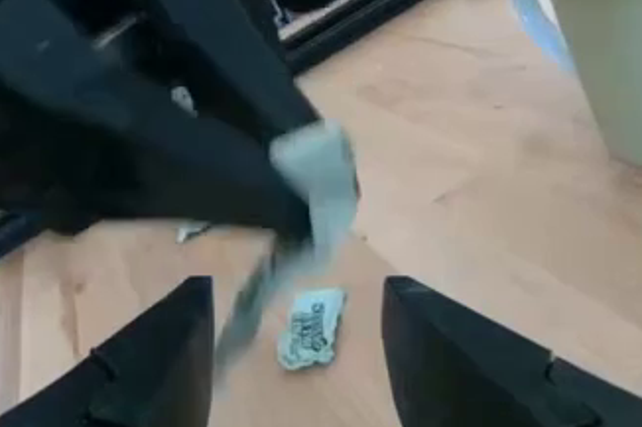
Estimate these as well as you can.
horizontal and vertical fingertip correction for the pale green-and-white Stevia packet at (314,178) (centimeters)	right 0.3, up 2.2
